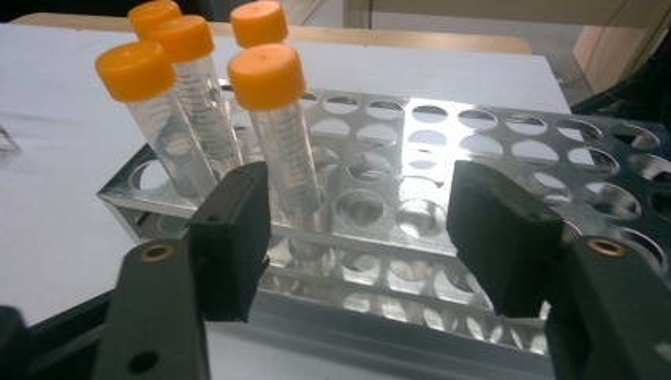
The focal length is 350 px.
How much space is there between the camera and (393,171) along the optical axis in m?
0.146

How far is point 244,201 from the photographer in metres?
0.081

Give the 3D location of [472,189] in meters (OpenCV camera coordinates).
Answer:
(0.036, 0.000, 0.090)

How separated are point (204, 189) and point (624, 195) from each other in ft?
0.546

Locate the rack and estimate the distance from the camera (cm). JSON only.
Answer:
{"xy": [475, 149], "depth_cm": 15.6}

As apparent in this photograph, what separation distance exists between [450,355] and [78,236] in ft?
0.767

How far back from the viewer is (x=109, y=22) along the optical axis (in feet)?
1.777

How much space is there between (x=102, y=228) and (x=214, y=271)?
19.9 centimetres

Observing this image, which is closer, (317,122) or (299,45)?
(317,122)

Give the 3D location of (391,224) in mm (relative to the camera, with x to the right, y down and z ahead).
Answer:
(21, 13, 127)

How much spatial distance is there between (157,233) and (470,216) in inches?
5.44

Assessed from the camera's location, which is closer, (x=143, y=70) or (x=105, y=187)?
(x=143, y=70)

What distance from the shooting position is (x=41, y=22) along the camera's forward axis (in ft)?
1.791

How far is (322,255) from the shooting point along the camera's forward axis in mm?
138

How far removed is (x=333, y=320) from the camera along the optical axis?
17.6 centimetres

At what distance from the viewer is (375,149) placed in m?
0.157

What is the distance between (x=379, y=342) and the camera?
6.58 inches

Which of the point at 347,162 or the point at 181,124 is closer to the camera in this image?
the point at 181,124
